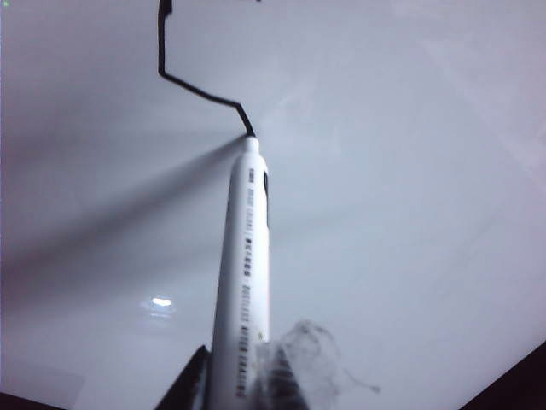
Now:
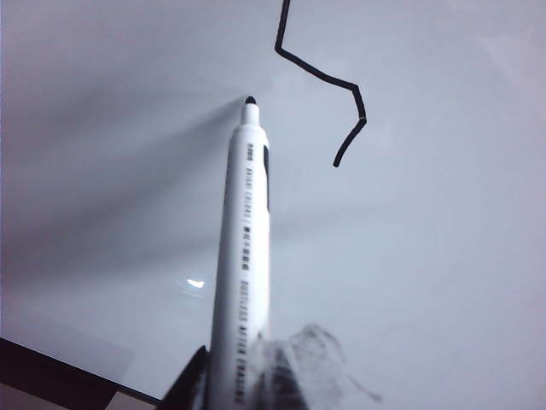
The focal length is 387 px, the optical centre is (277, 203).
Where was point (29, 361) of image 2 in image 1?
out of view
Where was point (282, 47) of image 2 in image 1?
[166, 70]
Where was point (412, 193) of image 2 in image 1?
[310, 198]
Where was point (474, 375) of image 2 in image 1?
[403, 364]
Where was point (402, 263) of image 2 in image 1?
[316, 264]
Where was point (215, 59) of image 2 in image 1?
[106, 84]
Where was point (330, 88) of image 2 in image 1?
[217, 107]
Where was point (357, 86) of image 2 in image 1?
[239, 103]
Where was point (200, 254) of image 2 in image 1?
[126, 272]
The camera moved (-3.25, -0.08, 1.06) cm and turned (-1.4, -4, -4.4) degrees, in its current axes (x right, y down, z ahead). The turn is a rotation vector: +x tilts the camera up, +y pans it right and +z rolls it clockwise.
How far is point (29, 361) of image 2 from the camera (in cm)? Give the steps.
Same point in image 1: out of view, so can't triangulate
Estimated depth ≈ 39.8 cm
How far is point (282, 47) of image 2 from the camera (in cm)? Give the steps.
Same point in image 1: (166, 70)
Lens distortion: small
Without the rotation = (166, 70) rotated by (1.4, 4, 4.4) degrees = (205, 55)
Shift in x = 205 - 282 = -77 px
Pixels from centre = 205 - 277 = -72 px
Depth = (focal length · move right - pixels from centre · move ahead) / shift = (387 · (-3.25) - (-72) · 1.06) / (-77) = (-1257.75 - (-76.32)) / (-77) = -1181.43 / (-77) = 15.3 cm
